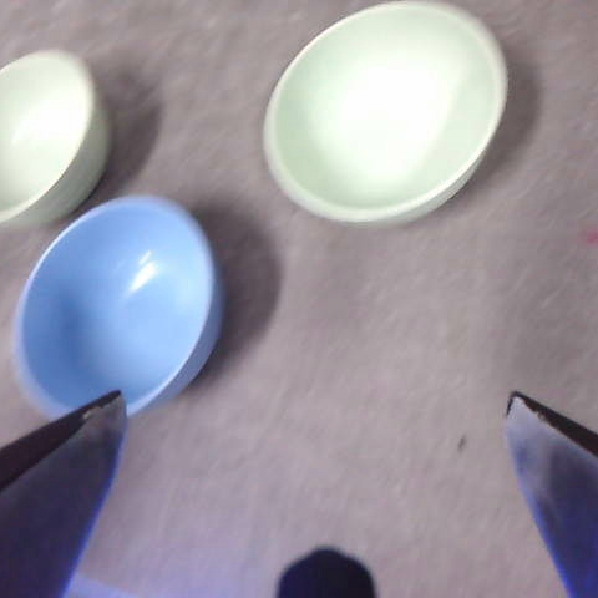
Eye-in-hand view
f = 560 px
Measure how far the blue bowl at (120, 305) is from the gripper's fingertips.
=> 302 mm
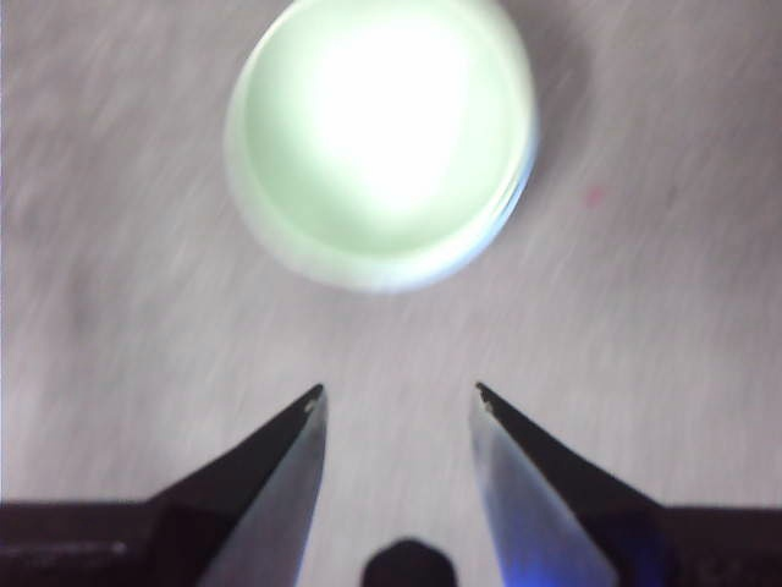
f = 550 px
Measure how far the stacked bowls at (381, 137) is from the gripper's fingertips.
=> 206 mm
